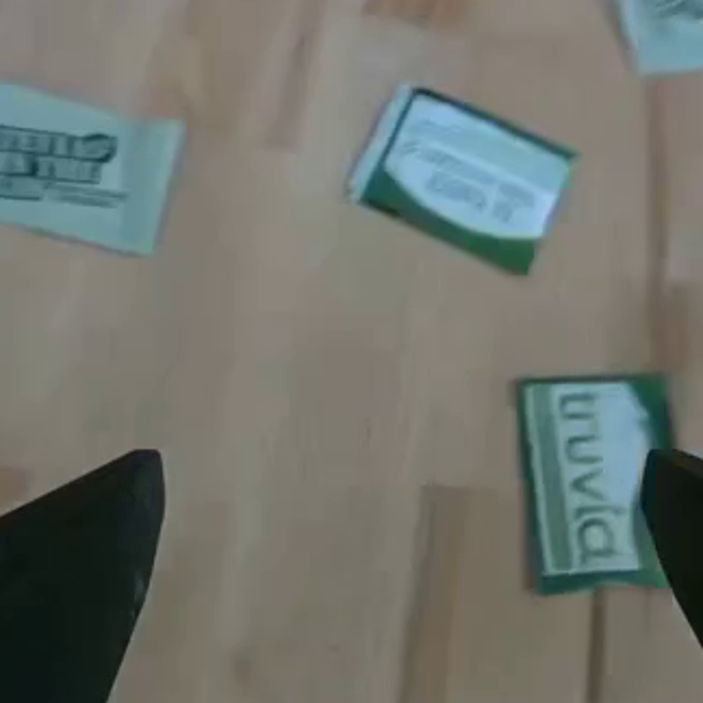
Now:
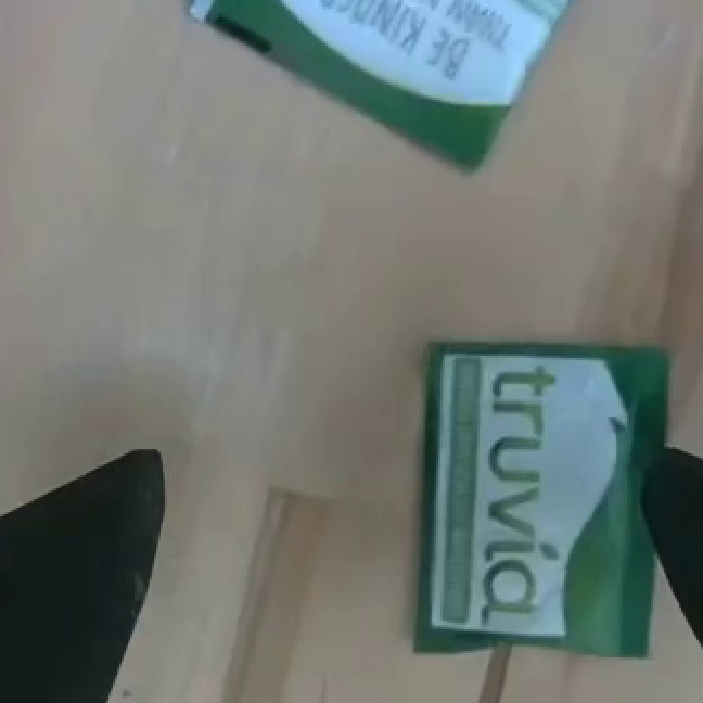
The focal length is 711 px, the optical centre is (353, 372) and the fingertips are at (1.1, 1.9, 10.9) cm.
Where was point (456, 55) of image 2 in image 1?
[508, 211]
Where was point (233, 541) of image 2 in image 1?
[404, 522]
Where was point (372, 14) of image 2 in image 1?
[458, 192]
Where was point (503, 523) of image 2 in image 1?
[584, 492]
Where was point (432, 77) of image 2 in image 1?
[496, 224]
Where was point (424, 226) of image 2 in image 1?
[501, 310]
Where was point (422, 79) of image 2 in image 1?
[489, 225]
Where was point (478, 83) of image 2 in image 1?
[522, 226]
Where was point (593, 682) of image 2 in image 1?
[667, 611]
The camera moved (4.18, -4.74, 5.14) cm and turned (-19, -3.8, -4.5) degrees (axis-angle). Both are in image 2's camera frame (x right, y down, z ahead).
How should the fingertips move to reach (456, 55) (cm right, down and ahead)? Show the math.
In image 1: (508, 211)
Lens distortion: small
Corrected for the turn = (508, 211) rotated by (19, 3.8, 4.5) degrees = (610, -56)
Parallax in x = 610 - 456 = 154 px
Pixels from centre = 610 - 353 = 257 px
Depth = (focal length × move right - pixels from centre × move ahead) / parallax = (711 × 4.18 - 257 × 5.14) / 154 = (2971.98 - 1320.98) / 154 = 1651 / 154 = 10.7 cm
Right of the camera = (x - centre x) × depth / focal length = (456 - 353) × 10.7 / 711 = 1.6 cm
Down from the camera = (y - centre y) × depth / focal length = (55 - 372) × 10.7 / 711 = -4.8 cm
Offset = (right, down, depth) - fingertips = (1.6, -4.8, 10.7) - (1.1, 1.9, 10.9) = (0.5, -6.7, -0.2) cm
If I closed now, would that point be between the fingertips? no
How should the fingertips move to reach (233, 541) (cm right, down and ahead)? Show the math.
In image 1: (404, 522)
Lens distortion: small
Corrected for the turn = (404, 522) rotated by (19, 3.8, 4.5) degrees = (448, 289)
Parallax in y = 289 - 541 = -252 px
Pixels from centre = 289 - 372 = -83 px
Depth = (focal length × move down - pixels from centre × move ahead) / parallax = (711 × (-4.74) - (-83) × 5.14) / (-252) = (-3370.14 - (-426.62)) / (-252) = -2943.52 / (-252) = 11.7 cm
Right of the camera = (x - centre x) × depth / focal length = (233 - 353) × 11.7 / 711 = -2.0 cm
Down from the camera = (y - centre y) × depth / focal length = (541 - 372) × 11.7 / 711 = 2.8 cm
Offset = (right, down, depth) - fingertips = (-2.0, 2.8, 11.7) - (1.1, 1.9, 10.9) = (-3.1, 0.9, 0.8) cm
If I closed now, would that point be between the fingertips? maybe
